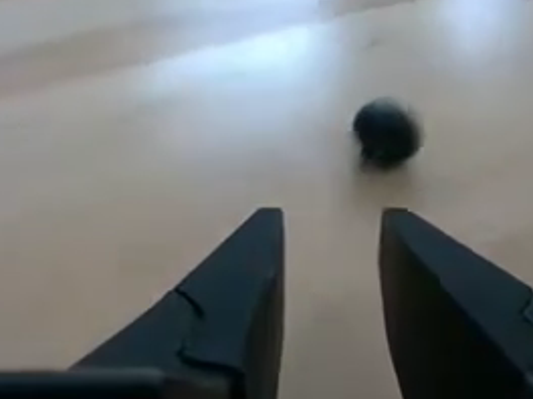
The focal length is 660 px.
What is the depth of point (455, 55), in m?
0.185
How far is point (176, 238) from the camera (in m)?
0.136
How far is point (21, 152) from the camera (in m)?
0.155
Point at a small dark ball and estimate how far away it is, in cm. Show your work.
Pixel: (388, 131)
Edges: (377, 102), (397, 163)
Apparent span = √((397 − 377)² + (163 − 102)²) = 64 px
Actual span ≈ 1.5 cm
Distance = focal length × actual span / apparent span = 660 × 1.5 / 64 = 15.5 cm
